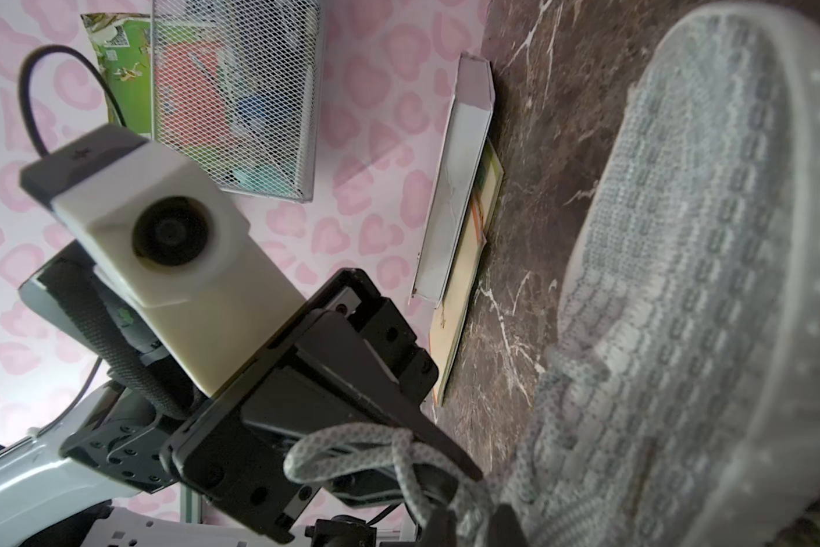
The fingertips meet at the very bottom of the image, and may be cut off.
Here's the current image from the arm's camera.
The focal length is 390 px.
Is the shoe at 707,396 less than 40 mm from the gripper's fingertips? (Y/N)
N.

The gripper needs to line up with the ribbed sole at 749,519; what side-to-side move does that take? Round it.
Something like 6 cm to the right.

